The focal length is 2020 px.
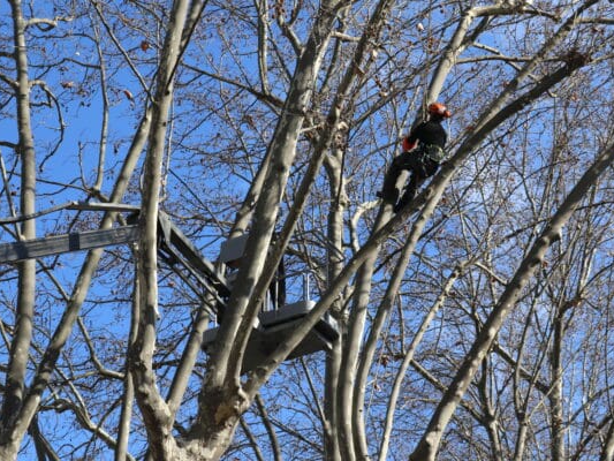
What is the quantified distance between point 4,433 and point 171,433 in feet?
10.6

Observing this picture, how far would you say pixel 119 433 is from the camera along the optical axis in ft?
46.0

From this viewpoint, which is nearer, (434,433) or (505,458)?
(434,433)

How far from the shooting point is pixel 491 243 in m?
16.6

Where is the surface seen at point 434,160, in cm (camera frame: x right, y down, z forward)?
(85, -47, 1352)

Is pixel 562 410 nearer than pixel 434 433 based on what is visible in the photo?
No

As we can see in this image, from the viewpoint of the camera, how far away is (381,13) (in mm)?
11398

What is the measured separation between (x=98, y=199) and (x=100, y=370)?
5.12 ft

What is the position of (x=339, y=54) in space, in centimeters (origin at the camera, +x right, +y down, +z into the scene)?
(22, -119, 1370)

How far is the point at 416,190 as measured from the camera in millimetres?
14234

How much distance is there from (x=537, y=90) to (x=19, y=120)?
18.4 ft

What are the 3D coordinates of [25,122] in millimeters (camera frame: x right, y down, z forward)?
(-2183, -836, 15719)

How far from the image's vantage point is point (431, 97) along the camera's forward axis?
1447 centimetres

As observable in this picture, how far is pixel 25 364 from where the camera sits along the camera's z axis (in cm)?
1383

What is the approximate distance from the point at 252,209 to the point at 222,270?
1160mm

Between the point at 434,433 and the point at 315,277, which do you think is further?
the point at 315,277

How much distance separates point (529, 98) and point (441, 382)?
9549 mm

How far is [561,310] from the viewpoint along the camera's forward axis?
54.5ft

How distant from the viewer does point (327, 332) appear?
1311 centimetres

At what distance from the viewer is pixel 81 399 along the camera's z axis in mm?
16344

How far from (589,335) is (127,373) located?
534cm
